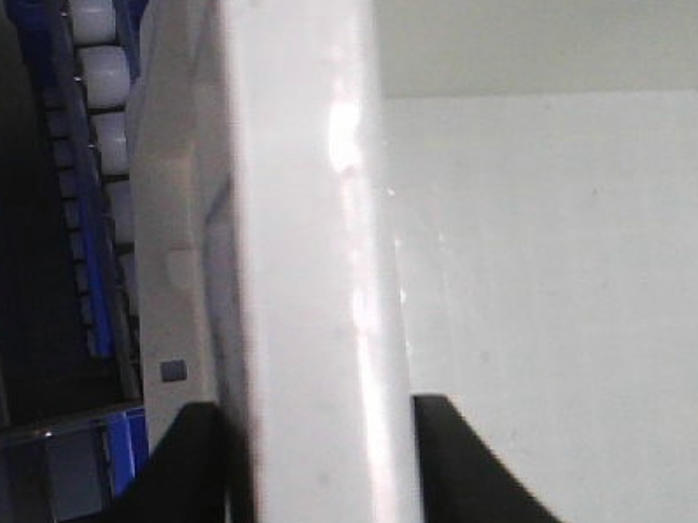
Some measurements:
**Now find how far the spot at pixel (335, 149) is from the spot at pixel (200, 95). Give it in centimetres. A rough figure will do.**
3

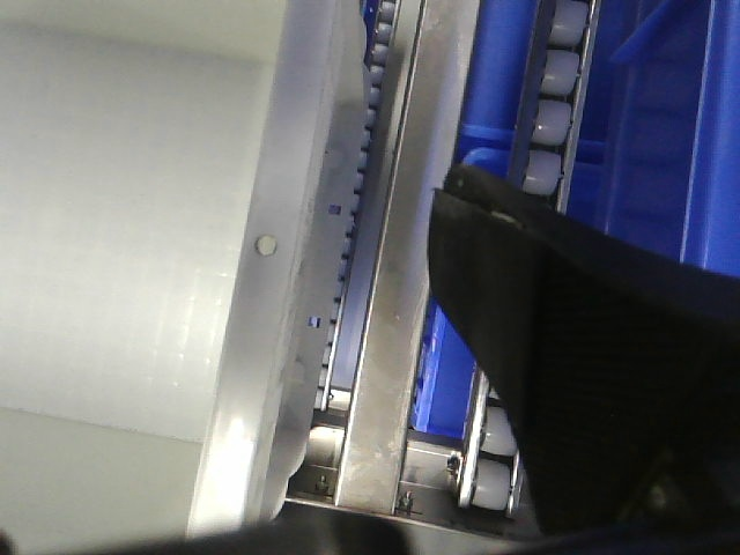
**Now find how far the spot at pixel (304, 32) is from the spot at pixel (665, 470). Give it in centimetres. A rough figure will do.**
16

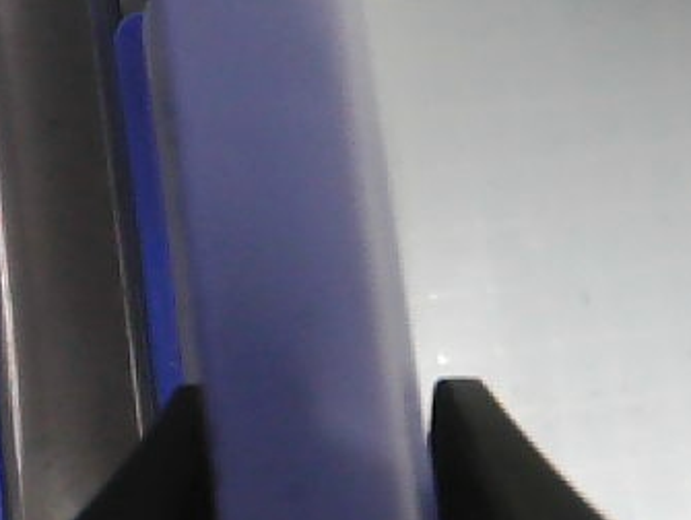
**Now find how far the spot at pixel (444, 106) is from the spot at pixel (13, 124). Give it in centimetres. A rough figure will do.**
12

